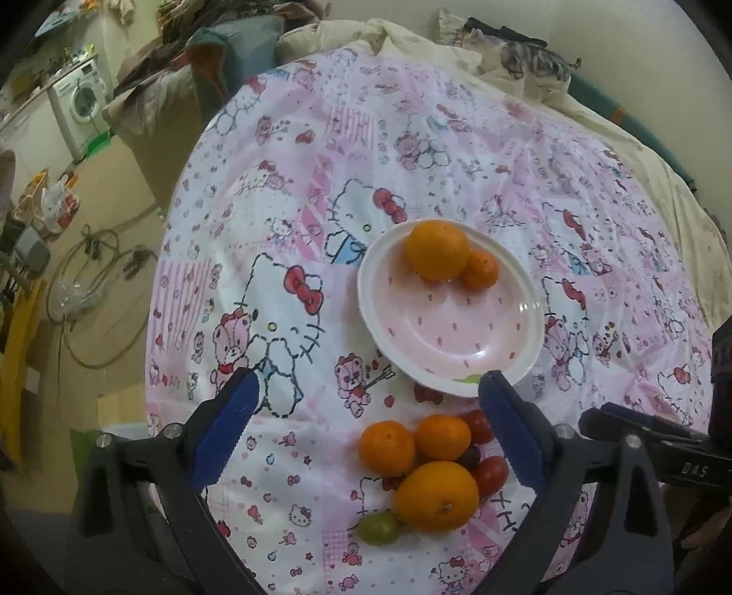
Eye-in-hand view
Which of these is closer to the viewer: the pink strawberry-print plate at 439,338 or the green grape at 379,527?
green grape
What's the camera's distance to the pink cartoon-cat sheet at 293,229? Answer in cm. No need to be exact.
28
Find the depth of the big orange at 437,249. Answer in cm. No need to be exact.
26
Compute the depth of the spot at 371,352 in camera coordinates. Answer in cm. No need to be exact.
24
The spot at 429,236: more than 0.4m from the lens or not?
No.
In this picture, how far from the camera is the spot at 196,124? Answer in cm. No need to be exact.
48
